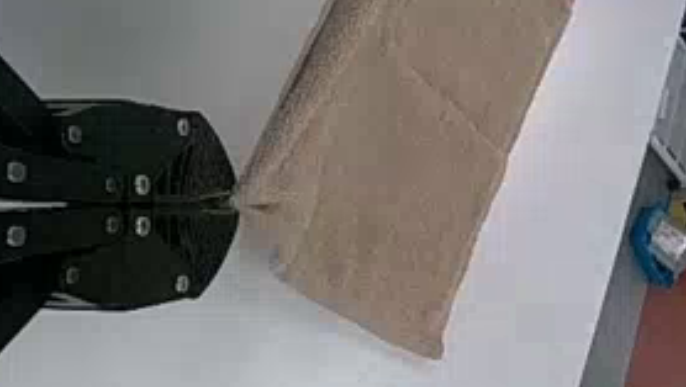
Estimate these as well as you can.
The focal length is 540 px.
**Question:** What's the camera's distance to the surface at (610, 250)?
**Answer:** About 56 centimeters.

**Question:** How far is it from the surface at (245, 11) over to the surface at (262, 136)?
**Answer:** About 8 centimeters.

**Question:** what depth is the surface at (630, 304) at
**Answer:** About 201 centimeters.

